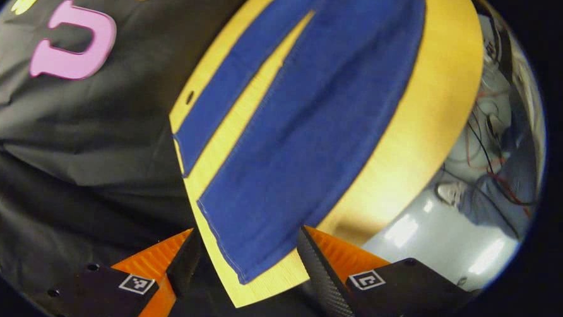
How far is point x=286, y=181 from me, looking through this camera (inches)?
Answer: 9.7 in
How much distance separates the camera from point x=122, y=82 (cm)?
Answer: 41.7 cm
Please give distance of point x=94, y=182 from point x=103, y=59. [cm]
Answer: 50.1 cm
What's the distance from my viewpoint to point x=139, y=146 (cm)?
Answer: 61.0 cm
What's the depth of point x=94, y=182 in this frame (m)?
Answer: 0.495 m
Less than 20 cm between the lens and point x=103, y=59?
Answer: No
